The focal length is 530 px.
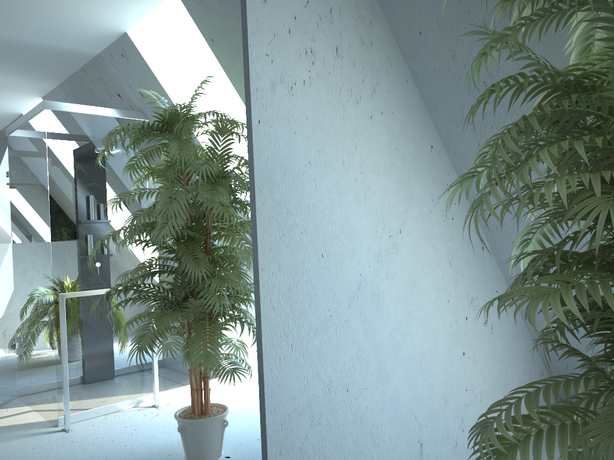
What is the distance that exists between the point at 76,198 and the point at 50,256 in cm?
16

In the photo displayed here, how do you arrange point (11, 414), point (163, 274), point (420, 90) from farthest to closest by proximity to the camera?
point (420, 90), point (163, 274), point (11, 414)

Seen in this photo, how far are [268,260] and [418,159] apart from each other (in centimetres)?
94

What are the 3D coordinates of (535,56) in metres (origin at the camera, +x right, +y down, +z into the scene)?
(0.61, -0.46, 1.42)

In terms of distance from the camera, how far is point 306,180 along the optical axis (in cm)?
190

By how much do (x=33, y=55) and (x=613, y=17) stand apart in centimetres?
154

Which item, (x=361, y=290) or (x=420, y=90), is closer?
(x=361, y=290)

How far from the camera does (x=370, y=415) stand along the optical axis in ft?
6.80

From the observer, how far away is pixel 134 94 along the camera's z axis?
1.50m

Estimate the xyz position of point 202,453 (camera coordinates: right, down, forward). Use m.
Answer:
(-0.31, 0.67, 1.60)

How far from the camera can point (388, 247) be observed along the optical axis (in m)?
2.18

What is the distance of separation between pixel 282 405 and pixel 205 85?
108 cm

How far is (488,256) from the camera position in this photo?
2696 mm

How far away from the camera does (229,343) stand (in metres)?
1.68

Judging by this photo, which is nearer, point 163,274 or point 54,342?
point 54,342

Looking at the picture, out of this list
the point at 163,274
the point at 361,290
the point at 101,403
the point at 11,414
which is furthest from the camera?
the point at 361,290

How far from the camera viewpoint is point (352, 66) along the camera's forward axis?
2.08 meters

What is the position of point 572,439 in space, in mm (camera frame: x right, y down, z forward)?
(524, 413, 1047)

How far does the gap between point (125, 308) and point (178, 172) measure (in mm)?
424

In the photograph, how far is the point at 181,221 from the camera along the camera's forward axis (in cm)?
158

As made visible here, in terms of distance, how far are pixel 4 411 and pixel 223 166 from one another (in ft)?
2.92

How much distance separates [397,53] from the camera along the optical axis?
2.27 meters
